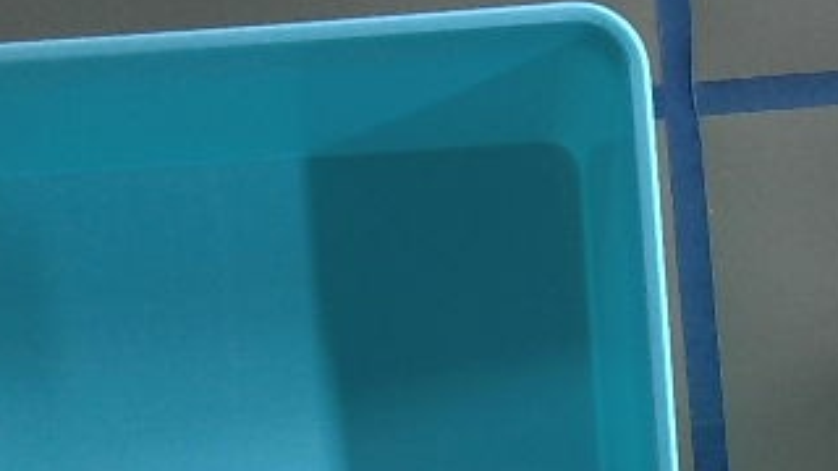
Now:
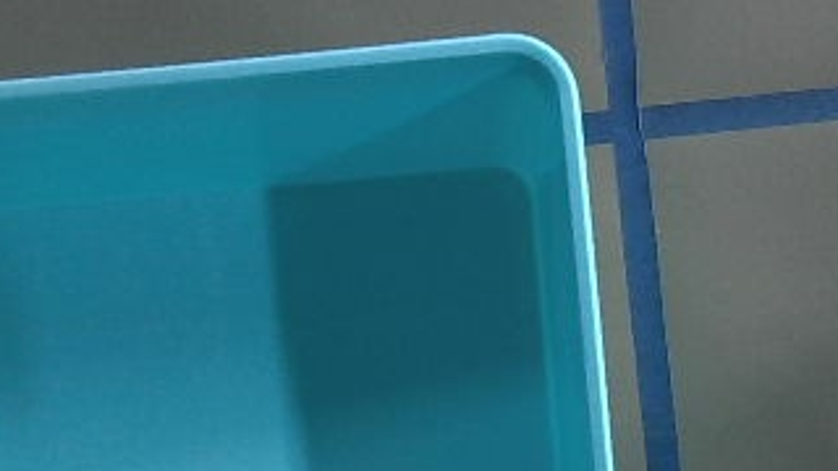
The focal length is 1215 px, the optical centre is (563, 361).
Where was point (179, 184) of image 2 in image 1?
[214, 153]
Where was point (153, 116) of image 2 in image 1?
[196, 81]
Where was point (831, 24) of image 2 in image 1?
out of view
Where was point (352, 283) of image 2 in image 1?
[391, 260]
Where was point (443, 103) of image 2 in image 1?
[500, 73]
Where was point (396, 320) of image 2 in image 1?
[437, 299]
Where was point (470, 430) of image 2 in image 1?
[511, 414]
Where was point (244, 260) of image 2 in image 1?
[280, 233]
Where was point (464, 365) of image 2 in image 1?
[507, 347]
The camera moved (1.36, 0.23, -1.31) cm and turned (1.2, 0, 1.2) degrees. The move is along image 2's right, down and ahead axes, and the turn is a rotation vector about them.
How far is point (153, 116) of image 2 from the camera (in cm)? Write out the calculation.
Same point in image 1: (196, 81)
Lens distortion: small
Corrected for the turn = (196, 81) rotated by (-1.2, 0, -1.2) degrees = (192, 115)
Shift in x = 192 - 153 = 39 px
Pixels from centre = 192 - 563 = -371 px
Depth = (focal length · move right - pixels from centre · move ahead) / shift = (1215 · 1.36 - (-371) · (-1.31)) / 39 = (1652.4 - 486.01) / 39 = 1166.39 / 39 = 29.9 cm
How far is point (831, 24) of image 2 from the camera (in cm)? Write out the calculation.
Same point in image 1: out of view, so can't triangulate
Depth by eye ≈ 37.4 cm
